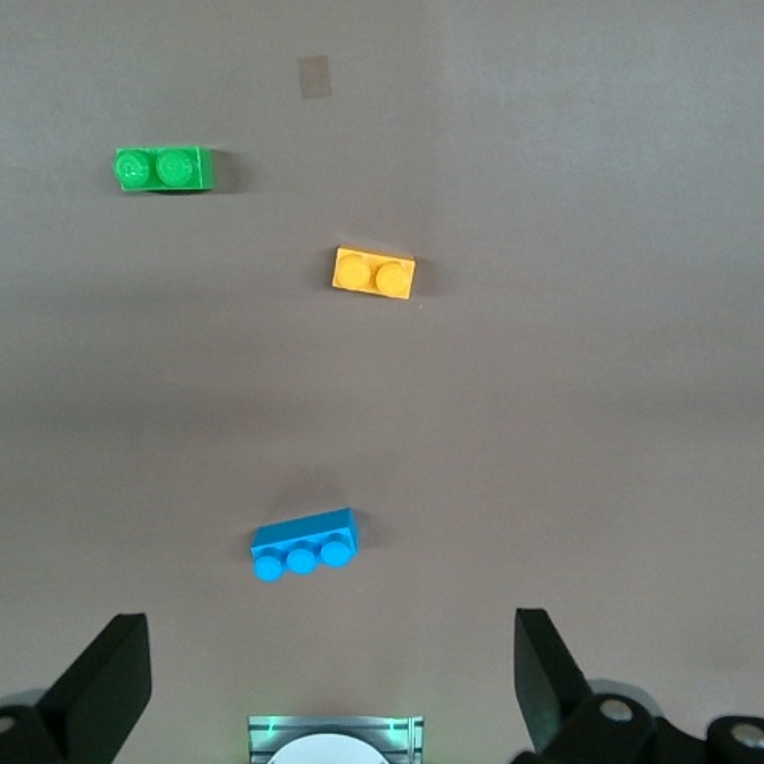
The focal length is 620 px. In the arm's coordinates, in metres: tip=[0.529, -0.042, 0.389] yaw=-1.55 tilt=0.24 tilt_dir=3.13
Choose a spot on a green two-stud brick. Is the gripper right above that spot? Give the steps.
Green two-stud brick: at (155, 167)
Spot straight below the gripper: (364, 312)
Offset right in the picture ~ -0.152 m
Offset up in the picture ~ 0.123 m
Picture right, in the arm's axes = (cos(yaw), sin(yaw)) = (cos(-1.55), sin(-1.55)) = (0.021, -1.000)
Picture up, in the arm's axes = (-sin(yaw), cos(yaw)) = (1.000, 0.021)
Move = offset right * picture right + offset up * picture up = -0.152 * (0.021, -1.000) + 0.123 * (1.000, 0.021) = (0.120, 0.155) m
Goal = tip + move = (0.529, -0.042) + (0.120, 0.155) = (0.649, 0.113) m
Distance to move = sqrt(0.120**2 + 0.155**2) = 0.196 m
Lined up (within 0.02 m)? 0.196 >= 0.02, so no
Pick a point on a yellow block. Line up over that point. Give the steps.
Yellow block: at (360, 271)
Spot straight below the gripper: (364, 312)
Offset right in the picture ~ -0.002 m
Offset up in the picture ~ 0.042 m
Picture right, in the arm's axes = (cos(yaw), sin(yaw)) = (cos(-1.55), sin(-1.55)) = (0.021, -1.000)
Picture up, in the arm's axes = (-sin(yaw), cos(yaw)) = (1.000, 0.021)
Move = offset right * picture right + offset up * picture up = -0.002 * (0.021, -1.000) + 0.042 * (1.000, 0.021) = (0.042, 0.003) m
Goal = tip + move = (0.529, -0.042) + (0.042, 0.003) = (0.571, -0.039) m
Distance to move = sqrt(0.042**2 + 0.003**2) = 0.042 m
Lined up to begin with (within 0.02 m)? 0.042 >= 0.02, so no
